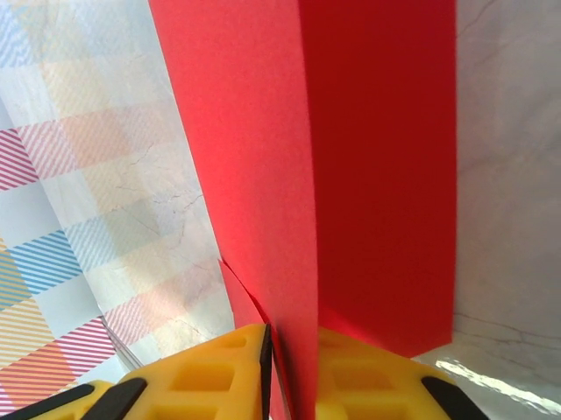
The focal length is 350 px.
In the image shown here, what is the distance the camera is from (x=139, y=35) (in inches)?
5.04

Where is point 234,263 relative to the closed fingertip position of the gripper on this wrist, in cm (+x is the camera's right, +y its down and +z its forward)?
(-1.7, -1.6, 3.3)

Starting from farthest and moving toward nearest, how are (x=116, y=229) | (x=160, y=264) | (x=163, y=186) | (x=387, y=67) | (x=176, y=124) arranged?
1. (x=116, y=229)
2. (x=160, y=264)
3. (x=163, y=186)
4. (x=176, y=124)
5. (x=387, y=67)

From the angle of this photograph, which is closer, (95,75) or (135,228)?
(95,75)

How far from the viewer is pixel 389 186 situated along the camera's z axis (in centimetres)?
6.7

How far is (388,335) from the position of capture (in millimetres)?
80

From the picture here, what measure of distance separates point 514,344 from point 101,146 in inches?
8.96

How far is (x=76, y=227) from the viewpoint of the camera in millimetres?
425

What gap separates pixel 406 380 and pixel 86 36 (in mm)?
195

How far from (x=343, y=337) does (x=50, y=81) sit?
0.909ft

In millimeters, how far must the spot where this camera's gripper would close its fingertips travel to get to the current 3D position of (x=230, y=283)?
58

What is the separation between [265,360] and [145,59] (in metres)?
0.12

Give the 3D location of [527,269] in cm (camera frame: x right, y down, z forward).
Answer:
(4.4, 1.0, 6.0)

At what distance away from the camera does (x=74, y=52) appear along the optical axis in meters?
0.19

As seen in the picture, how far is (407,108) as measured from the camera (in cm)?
6.1

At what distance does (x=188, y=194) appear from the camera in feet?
0.49

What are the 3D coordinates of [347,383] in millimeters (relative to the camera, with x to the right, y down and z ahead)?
(14, 34, 68)

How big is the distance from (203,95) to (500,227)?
0.260 feet

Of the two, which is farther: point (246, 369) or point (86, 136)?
point (86, 136)

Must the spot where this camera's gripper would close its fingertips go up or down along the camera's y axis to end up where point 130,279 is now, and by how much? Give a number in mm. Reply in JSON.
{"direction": "down", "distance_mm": 26}

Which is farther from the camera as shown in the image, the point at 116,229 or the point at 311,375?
the point at 116,229

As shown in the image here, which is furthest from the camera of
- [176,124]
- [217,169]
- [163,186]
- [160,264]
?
[160,264]

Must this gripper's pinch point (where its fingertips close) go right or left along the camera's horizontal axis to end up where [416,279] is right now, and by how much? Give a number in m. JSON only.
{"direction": "right", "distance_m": 0.029}

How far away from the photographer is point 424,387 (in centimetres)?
5.9

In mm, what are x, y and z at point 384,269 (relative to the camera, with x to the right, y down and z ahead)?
(23, 13, 74)

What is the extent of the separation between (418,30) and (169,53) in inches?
3.40

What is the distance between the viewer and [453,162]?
0.210 ft
